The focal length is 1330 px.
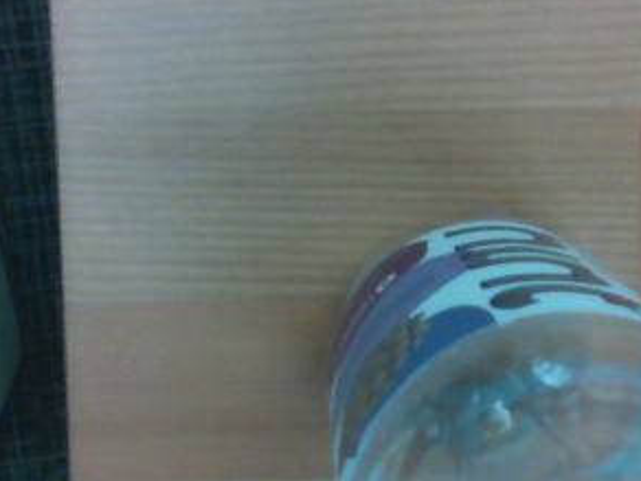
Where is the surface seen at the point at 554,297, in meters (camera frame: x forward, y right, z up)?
(0.196, 0.035, -0.008)

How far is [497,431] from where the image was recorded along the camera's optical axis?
166 millimetres

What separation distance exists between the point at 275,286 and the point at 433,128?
0.051 metres

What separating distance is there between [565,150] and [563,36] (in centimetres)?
2.5

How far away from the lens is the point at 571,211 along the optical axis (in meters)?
0.301

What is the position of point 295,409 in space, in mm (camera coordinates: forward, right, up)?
(307, -6, -39)

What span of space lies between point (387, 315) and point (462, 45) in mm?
90

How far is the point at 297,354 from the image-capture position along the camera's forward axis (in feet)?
1.000

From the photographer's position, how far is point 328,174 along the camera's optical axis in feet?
0.978

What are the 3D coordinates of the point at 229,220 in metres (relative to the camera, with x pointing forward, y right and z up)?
(0.299, -0.020, 0.004)

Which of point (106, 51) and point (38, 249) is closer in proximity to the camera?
point (106, 51)

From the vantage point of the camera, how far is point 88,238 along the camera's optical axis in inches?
11.77

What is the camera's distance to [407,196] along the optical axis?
0.982ft

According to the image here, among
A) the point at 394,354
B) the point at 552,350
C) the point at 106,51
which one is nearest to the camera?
the point at 552,350

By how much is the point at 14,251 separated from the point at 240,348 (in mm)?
508

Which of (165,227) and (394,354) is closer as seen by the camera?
(394,354)

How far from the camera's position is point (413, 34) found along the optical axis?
294mm

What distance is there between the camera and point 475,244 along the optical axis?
0.243 m

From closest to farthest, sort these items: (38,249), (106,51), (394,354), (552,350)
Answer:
(552,350) → (394,354) → (106,51) → (38,249)

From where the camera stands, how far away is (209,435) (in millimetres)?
307

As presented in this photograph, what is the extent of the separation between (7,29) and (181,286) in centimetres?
50.0

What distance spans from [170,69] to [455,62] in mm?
63

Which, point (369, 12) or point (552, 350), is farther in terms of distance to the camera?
point (369, 12)
